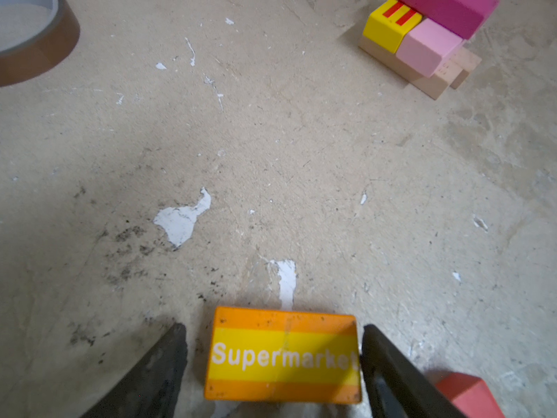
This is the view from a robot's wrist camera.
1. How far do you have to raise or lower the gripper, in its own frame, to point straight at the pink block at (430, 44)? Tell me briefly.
Target offset 108 mm up.
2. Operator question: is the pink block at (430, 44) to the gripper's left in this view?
nope
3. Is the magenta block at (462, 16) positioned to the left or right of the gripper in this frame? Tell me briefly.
Right, judging by the image.
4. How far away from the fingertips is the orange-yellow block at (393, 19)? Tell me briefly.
approx 204 mm
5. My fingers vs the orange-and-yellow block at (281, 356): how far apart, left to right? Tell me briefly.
3 mm to the right, approximately.
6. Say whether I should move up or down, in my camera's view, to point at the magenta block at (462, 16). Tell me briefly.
Up in the wrist-cam view.
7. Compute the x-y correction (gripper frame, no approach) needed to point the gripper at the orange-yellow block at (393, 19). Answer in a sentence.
Move the gripper 86 mm to the right and 124 mm up.
